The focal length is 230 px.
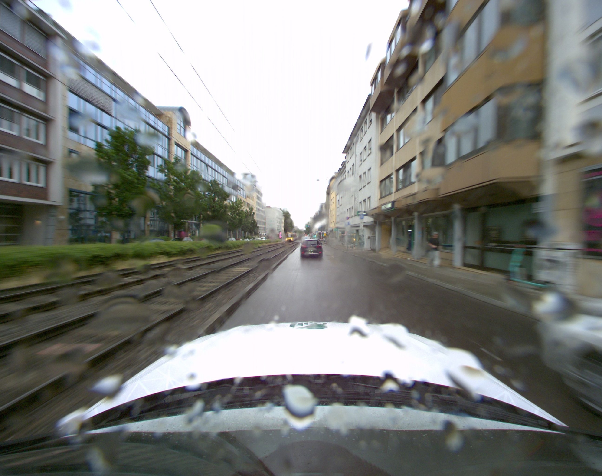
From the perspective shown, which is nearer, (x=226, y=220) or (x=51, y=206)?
(x=51, y=206)

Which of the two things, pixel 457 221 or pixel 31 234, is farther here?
pixel 31 234

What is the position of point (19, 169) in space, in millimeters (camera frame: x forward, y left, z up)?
(15755, 20017, 4616)

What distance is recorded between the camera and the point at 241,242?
29.5 m

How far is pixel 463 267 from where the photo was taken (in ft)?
29.9

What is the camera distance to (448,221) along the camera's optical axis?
13026mm

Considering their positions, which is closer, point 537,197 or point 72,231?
point 537,197

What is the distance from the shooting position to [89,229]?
69.2 ft

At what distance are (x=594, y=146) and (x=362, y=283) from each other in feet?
20.4

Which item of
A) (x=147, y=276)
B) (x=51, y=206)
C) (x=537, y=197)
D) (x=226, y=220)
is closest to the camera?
(x=537, y=197)

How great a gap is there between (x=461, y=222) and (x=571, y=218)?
13.5 ft

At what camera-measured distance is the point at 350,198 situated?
31701 mm

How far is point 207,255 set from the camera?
1803 centimetres

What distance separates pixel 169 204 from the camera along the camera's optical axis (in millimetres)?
27436

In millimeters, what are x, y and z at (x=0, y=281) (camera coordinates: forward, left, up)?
(6245, 8451, -1225)

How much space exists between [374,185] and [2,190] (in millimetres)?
27019

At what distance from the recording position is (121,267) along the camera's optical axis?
32.9 feet

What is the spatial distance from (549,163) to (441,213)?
659 cm

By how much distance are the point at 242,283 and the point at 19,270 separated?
6549 millimetres

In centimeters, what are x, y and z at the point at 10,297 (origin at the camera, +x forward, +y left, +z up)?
(543, 711, -145)

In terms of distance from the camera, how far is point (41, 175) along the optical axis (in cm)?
1710

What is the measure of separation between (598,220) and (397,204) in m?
8.92

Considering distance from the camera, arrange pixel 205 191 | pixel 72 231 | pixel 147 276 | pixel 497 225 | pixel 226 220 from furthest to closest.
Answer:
pixel 226 220
pixel 205 191
pixel 72 231
pixel 147 276
pixel 497 225
